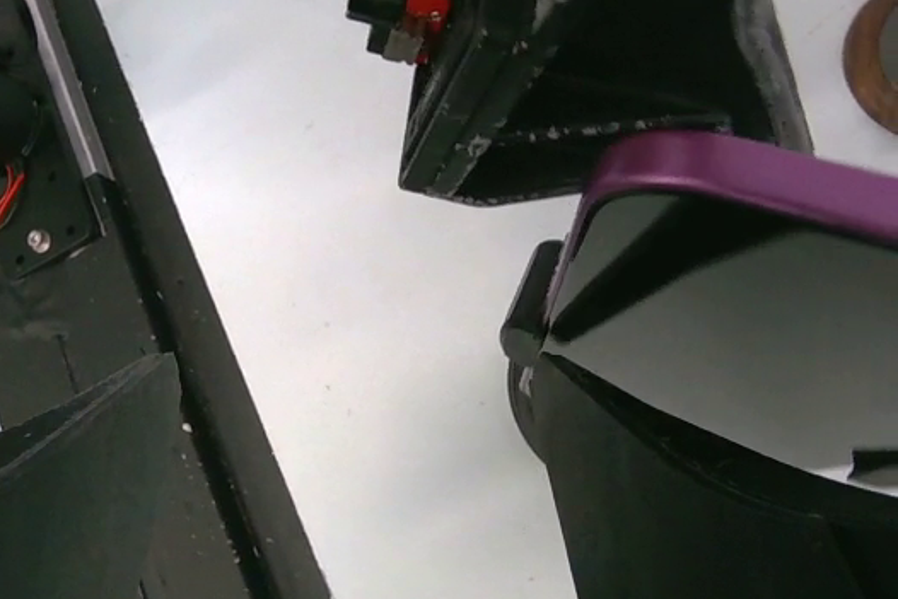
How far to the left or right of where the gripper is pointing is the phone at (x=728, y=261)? Maybe 47 millimetres right.
